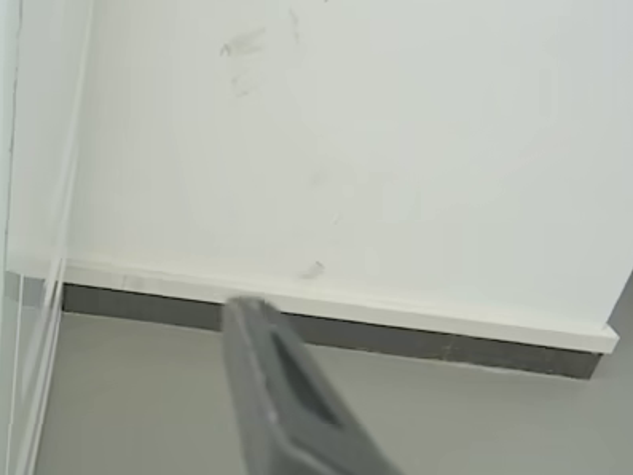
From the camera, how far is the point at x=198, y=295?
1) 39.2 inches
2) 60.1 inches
1) 39.2 inches
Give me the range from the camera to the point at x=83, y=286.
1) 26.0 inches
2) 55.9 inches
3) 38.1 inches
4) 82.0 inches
3) 38.1 inches
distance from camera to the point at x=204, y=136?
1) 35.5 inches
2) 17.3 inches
1) 35.5 inches
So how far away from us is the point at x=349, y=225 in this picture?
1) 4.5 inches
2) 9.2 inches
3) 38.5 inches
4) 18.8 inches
3) 38.5 inches
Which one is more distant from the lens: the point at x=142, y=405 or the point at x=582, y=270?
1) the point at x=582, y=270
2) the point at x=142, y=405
1) the point at x=582, y=270
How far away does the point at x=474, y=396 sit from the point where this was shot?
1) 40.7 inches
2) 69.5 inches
1) 40.7 inches
